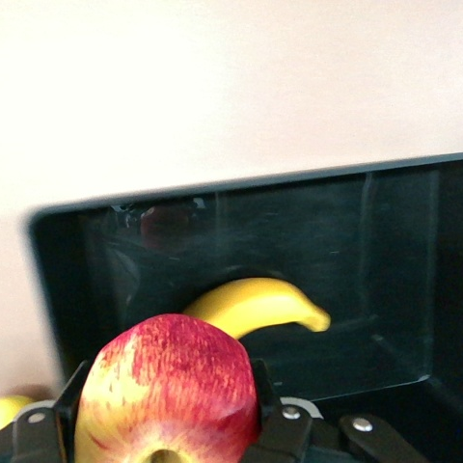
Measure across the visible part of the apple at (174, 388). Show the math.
Actual span ≈ 5.9 cm
Edges: (84, 388), (255, 388)
Span in the image = 255 - 84 = 171 px
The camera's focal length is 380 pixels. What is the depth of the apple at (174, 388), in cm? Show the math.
Depth = focal length × actual span / span in the image = 380 × 5.9 / 171 = 13.1 cm
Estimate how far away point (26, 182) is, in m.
0.287
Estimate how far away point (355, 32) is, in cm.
28.6
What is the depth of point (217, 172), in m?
0.300
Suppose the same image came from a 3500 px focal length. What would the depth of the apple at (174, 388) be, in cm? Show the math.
Depth = focal length × actual span / span in the image = 3500 × 5.9 / 171 = 120.8 cm
